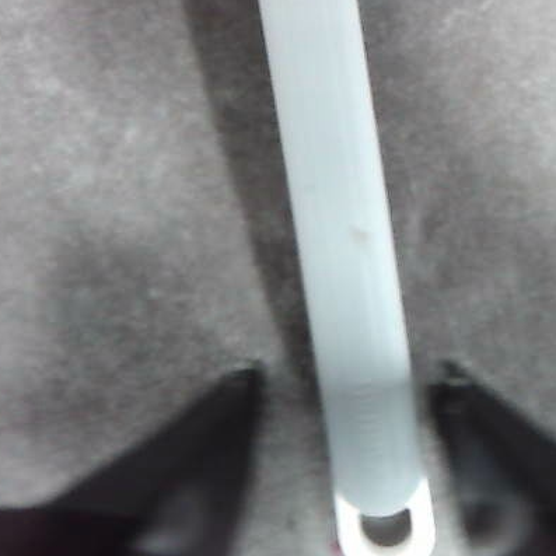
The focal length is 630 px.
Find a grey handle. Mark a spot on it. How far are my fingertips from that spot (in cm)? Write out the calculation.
Where the fingertips would meet: pixel (347, 384), depth ~ 13.3 cm
Grey handle: pixel (346, 226), depth ~ 10.9 cm
Ahead = object depth - fingertip depth = 10.9 - 13.3 = -2.4 cm
Right of the fingertips ~ 0.0 cm
Down from the fingertips ~ -3.2 cm
Total distance = sqrt(ahead**2 + right**2 + down**2) = sqrt((-2.4)**2 + 0.0**2 + (-3.2)**2) = 4.0 cm
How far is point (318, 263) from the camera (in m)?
0.109
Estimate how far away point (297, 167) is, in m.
0.110
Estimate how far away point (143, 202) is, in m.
0.132
